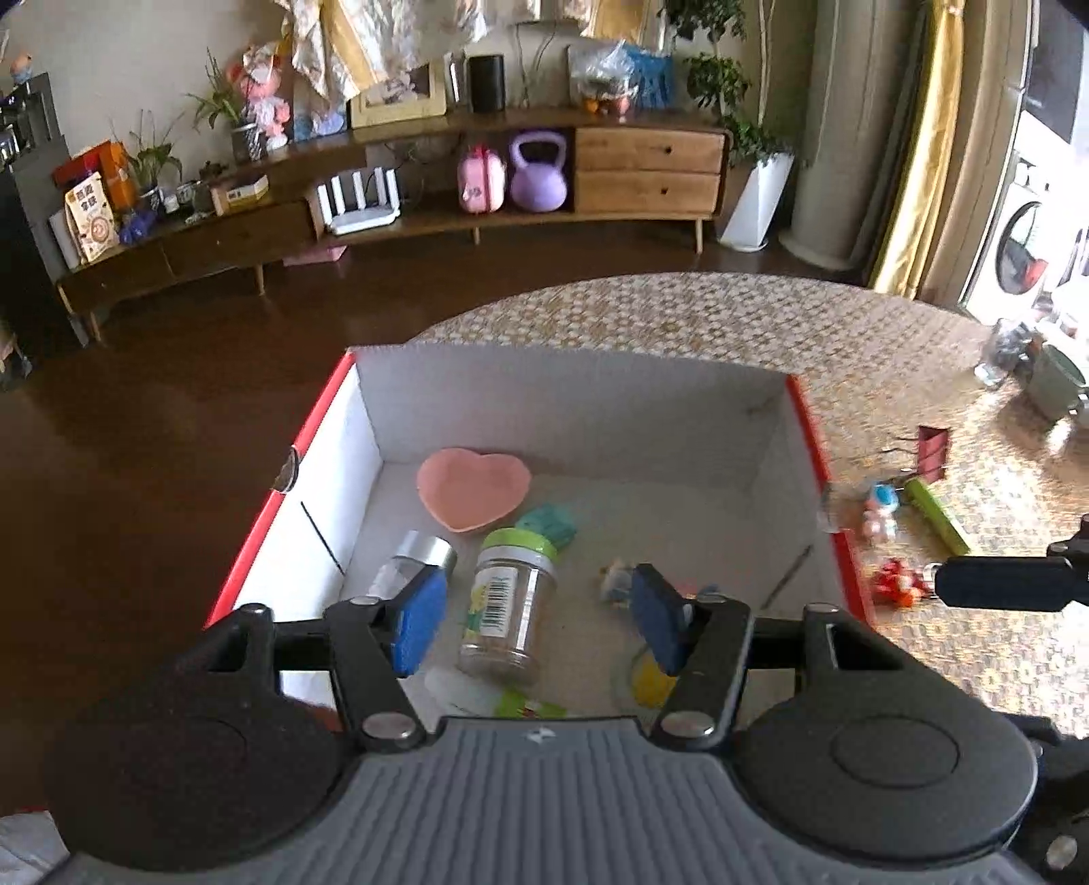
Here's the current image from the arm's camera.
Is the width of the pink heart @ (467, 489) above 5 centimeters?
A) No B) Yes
B)
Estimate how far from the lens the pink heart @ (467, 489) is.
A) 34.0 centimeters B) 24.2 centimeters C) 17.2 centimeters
A)
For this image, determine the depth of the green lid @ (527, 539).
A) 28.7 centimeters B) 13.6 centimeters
A)
